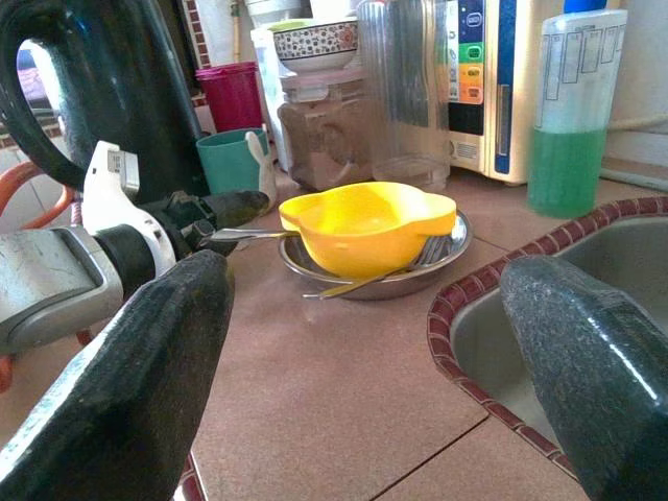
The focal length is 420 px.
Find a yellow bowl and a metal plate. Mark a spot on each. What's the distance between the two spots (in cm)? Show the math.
Yellow bowl: pixel (372, 245), depth ≈ 30.3 cm
Metal plate: pixel (402, 284), depth ≈ 30.8 cm
Difference across the image ≈ 3.6 cm
Depth difference = 30.8 − 30.3 = 0.5 cm
Total distance = √(difference across the image² + depth difference²) = √(3.6² + 0.5²) = 3.6 cm
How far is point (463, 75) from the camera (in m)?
0.44
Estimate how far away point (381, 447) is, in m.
0.21
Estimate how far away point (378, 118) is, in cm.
48.0
